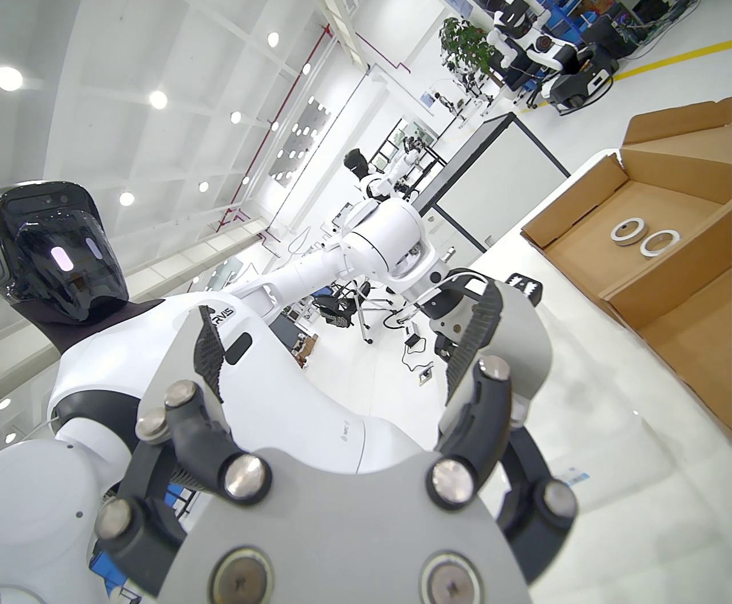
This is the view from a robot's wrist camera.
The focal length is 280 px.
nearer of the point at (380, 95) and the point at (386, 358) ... point at (386, 358)
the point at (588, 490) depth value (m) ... 0.27
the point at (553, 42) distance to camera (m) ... 1.88
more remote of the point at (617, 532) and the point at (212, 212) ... point at (212, 212)
